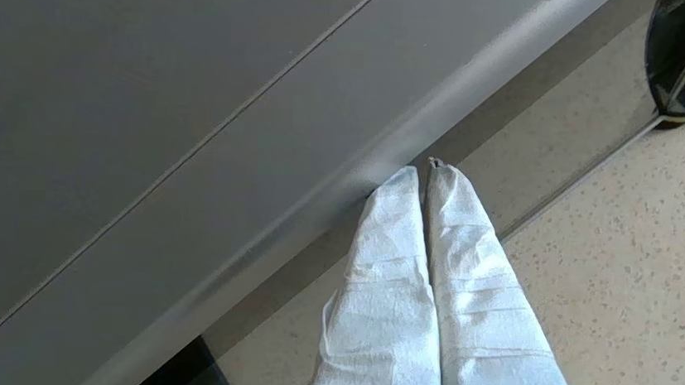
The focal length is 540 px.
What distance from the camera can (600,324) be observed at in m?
0.306

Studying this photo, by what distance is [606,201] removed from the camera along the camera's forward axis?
0.316m

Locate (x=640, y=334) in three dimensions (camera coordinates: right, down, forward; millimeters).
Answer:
(173, 83, 299)

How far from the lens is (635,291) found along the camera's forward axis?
30.4 cm

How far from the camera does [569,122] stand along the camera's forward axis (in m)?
0.328

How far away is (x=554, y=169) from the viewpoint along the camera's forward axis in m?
0.328

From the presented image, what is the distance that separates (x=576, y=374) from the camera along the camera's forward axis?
306 millimetres

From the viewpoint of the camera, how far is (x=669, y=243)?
0.302 metres

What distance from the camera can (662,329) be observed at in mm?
296

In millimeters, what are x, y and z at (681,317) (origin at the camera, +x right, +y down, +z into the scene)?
(194, 72, 294)

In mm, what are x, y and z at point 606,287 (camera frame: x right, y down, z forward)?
(157, 57, 308)

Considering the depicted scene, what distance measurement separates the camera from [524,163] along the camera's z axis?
0.331 m
